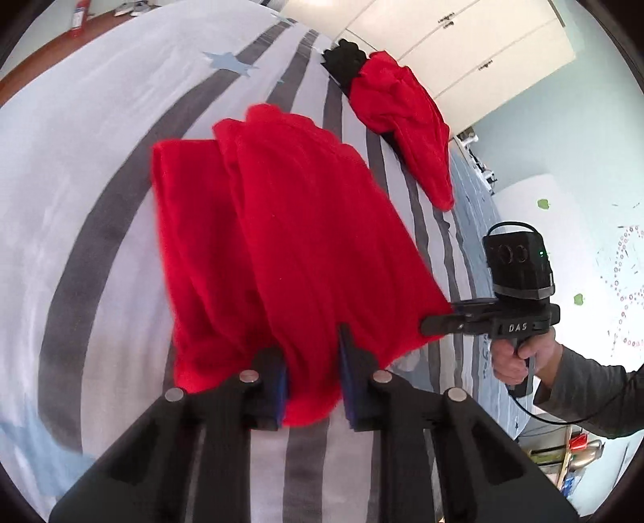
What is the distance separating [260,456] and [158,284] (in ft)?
0.526

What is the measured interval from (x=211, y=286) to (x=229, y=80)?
1.041ft

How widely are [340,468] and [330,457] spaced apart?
0.074 feet

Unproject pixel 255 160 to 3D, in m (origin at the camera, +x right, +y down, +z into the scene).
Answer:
(-0.043, -0.073, 0.167)

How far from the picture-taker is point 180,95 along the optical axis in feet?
0.739

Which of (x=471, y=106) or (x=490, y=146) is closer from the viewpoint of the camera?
(x=471, y=106)

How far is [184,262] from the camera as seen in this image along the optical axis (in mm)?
164

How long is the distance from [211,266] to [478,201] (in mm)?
1103

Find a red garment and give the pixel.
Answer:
(282, 241)

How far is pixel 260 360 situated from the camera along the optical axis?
0.310 ft

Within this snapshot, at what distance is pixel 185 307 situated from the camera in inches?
6.16

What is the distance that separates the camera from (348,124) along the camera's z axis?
0.421 meters

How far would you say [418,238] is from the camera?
399 millimetres

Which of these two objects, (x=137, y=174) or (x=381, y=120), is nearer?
(x=137, y=174)

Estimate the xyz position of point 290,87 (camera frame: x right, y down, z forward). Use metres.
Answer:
(-0.044, -0.307, 0.361)

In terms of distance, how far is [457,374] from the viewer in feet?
1.075

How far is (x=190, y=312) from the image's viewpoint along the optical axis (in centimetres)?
15.6

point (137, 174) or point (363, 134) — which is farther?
point (363, 134)
